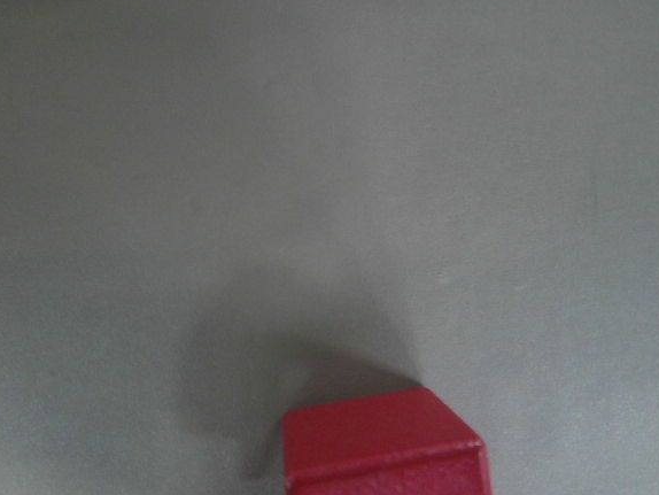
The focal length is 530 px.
Find the distance between the spot at (502, 354) and the camera. Reply in plain English.
Roughly 18.3cm from the viewpoint.
Quick one: depth of the spot at (55, 301)? Reply in plain English.
Maybe 16.8cm.
How far is the spot at (645, 86) located from the spot at (55, 301)? Reply in plain English.
Close to 21.2cm.
Judge whether the spot at (481, 447) lies more than 22cm away from the camera. Answer yes or no.
No
